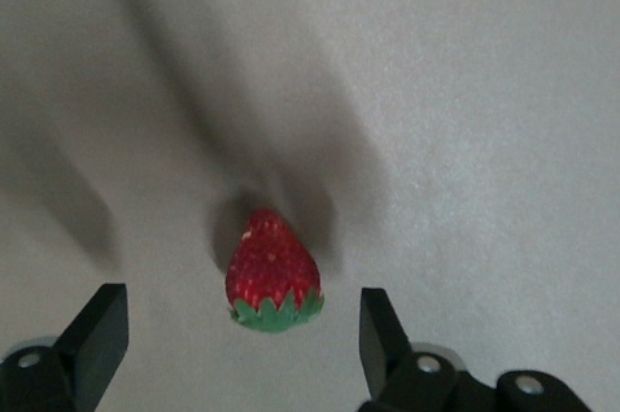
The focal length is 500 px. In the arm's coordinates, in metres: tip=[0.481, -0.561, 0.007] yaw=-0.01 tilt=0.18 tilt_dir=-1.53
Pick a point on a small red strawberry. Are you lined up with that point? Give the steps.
Small red strawberry: at (273, 271)
Where the gripper would land: (245, 302)
Error right in the picture ≈ 0.010 m
Error up in the picture ≈ 0.026 m
Picture right, in the arm's axes = (cos(yaw), sin(yaw)) = (cos(-0.01), sin(-0.01)) = (1.000, -0.010)
Picture up, in the arm's axes = (-sin(yaw), cos(yaw)) = (0.010, 1.000)
Move = error right · picture right + error up · picture up = 0.010 · (1.000, -0.010) + 0.026 · (0.010, 1.000) = (0.010, 0.026) m
Goal = tip + move = (0.481, -0.561) + (0.010, 0.026) = (0.491, -0.535) m
Distance to move = √(0.010² + 0.026²) = 0.028 m
Lined up (within 0.02 m)? 0.028 ≥ 0.02, so no
